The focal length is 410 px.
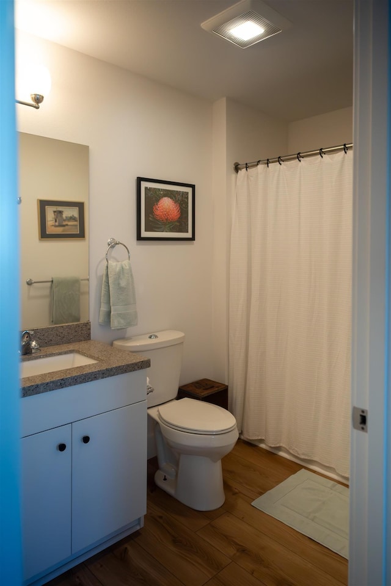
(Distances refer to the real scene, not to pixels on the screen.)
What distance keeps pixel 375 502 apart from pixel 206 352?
6.97ft

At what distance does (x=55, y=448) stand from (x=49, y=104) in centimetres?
166

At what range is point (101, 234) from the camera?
7.80 ft

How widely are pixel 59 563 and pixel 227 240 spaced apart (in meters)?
2.13

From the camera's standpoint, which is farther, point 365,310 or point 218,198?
point 218,198

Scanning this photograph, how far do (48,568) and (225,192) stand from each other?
239 centimetres

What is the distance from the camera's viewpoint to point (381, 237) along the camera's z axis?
991 millimetres

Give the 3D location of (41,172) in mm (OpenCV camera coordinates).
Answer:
(-775, -609, 2074)

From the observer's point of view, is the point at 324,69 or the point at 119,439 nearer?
the point at 119,439

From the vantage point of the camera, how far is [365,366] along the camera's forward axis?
3.35ft

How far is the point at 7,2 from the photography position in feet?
1.88

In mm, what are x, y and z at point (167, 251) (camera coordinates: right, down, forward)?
(-187, -277, 2764)

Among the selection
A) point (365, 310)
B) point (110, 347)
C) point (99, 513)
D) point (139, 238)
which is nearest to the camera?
point (365, 310)

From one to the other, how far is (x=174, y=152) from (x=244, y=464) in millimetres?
2092

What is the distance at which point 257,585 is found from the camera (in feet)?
5.51

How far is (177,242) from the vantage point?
9.27ft

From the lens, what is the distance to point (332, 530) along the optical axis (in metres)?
2.01

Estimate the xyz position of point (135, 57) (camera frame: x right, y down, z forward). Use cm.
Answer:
(-33, -131, 228)

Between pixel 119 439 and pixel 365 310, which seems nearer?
pixel 365 310

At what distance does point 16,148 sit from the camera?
58cm

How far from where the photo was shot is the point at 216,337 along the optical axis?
123 inches

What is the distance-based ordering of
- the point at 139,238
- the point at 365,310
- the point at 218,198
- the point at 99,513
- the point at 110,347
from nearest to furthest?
the point at 365,310 < the point at 99,513 < the point at 110,347 < the point at 139,238 < the point at 218,198

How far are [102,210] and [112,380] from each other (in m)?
1.04
